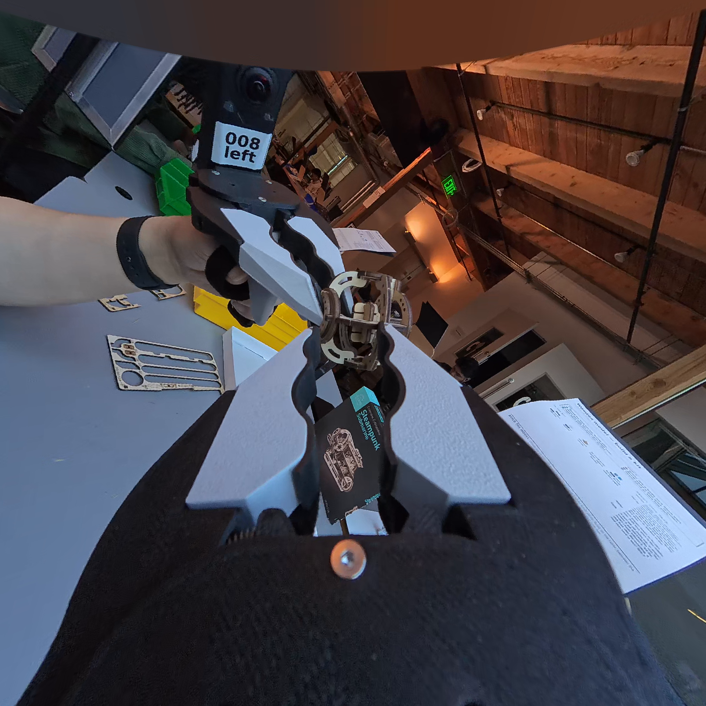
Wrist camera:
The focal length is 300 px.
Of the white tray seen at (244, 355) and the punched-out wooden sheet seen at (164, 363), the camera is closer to the punched-out wooden sheet.
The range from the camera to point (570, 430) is 54.8 cm.
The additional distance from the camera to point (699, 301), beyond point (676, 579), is 44.2 cm.
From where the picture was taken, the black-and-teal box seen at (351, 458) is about 55.8 cm away.
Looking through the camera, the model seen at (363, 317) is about 15.6 cm away.
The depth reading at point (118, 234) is 26.4 cm.
